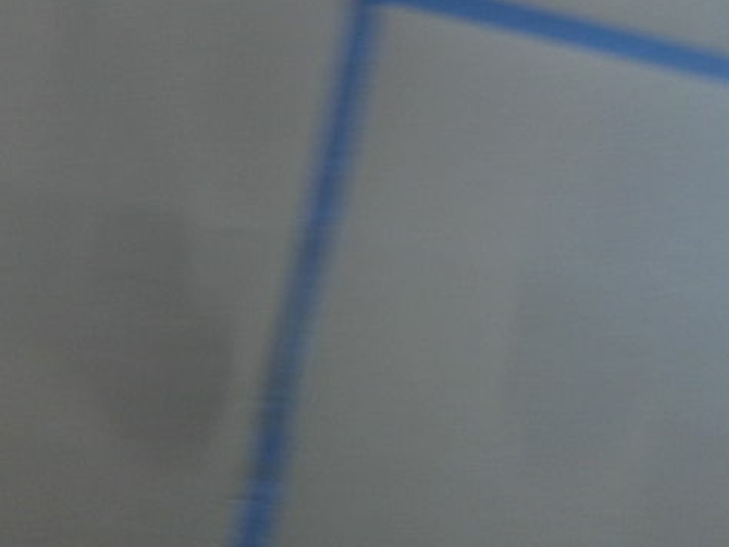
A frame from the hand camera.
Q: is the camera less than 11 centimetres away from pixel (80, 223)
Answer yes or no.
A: no
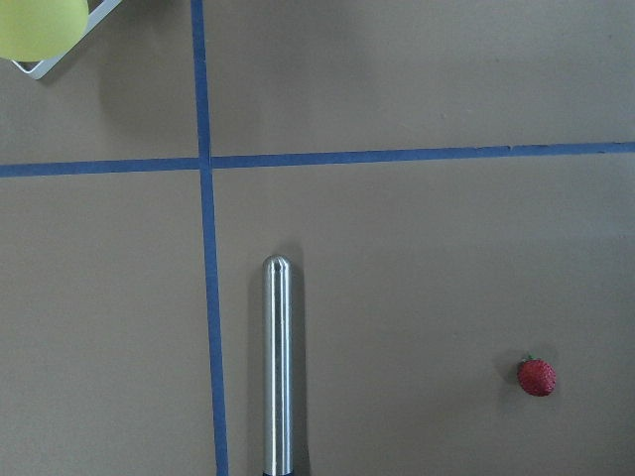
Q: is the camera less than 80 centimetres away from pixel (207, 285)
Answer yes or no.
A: yes
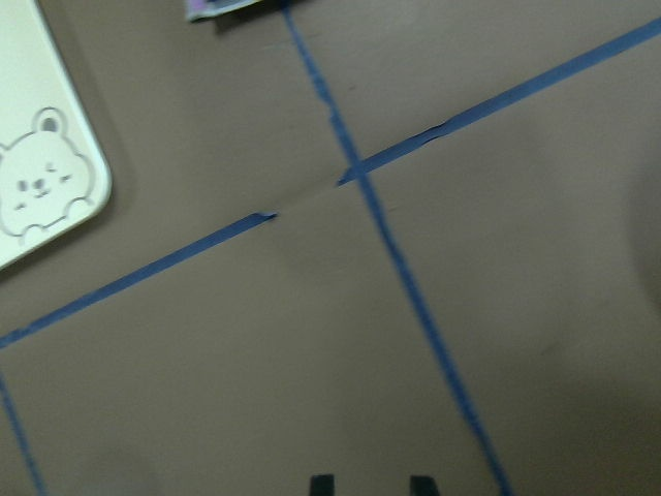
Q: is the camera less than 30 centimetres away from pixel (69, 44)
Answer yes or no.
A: no
